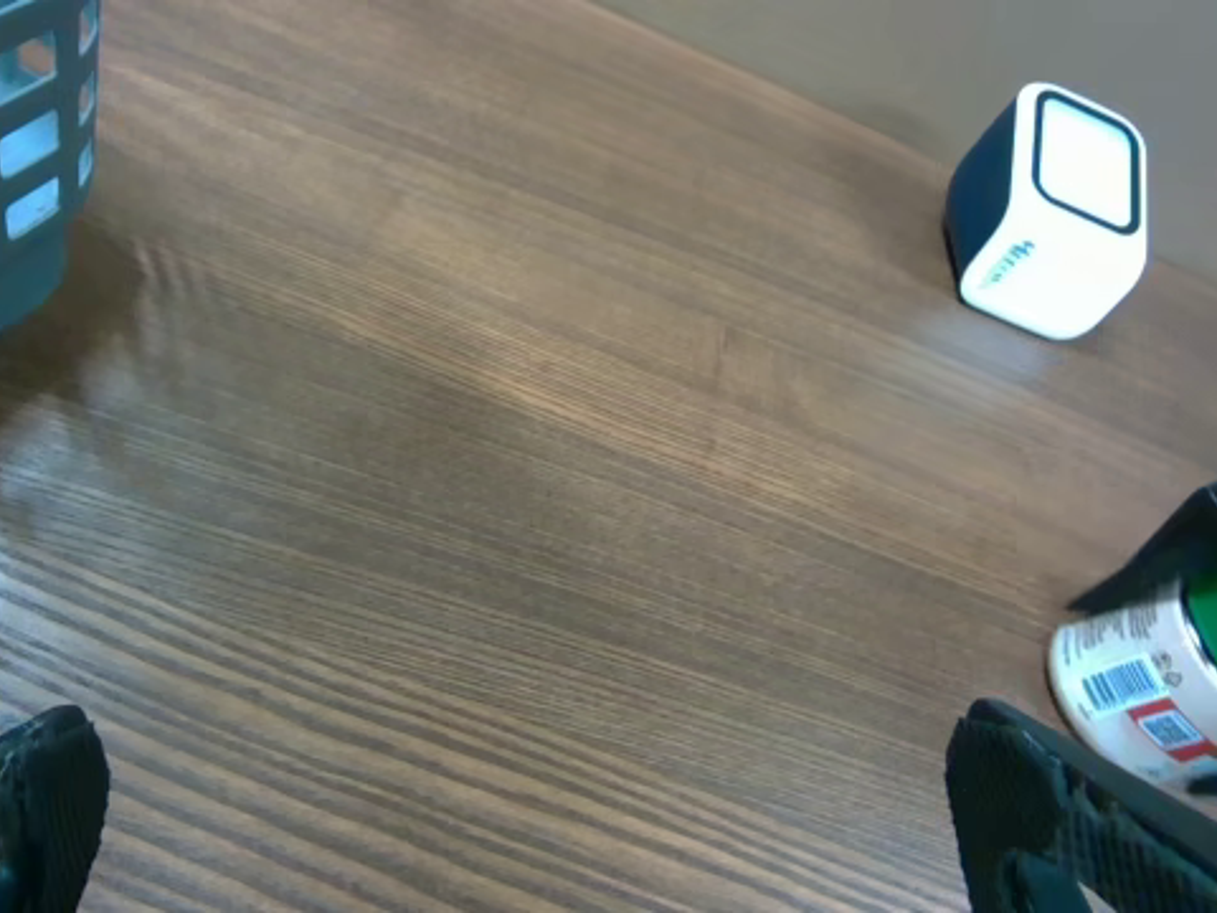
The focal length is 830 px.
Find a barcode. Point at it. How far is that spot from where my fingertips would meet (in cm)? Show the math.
Where the fingertips would meet: at (523, 750), depth ≈ 9.5 cm
Barcode: at (1124, 686), depth ≈ 29.2 cm
Forward = object depth - fingertip depth = 29.2 - 9.5 = 19.7 cm
Right of the fingertips ≈ 21.3 cm
Down from the fingertips ≈ 4.8 cm
Total distance = √(forward² + right² + down²) = √(19.7² + 21.3² + 4.8²) = 29.4 cm
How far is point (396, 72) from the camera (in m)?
0.430
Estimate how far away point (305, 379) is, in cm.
29.6
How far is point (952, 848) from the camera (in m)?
0.270
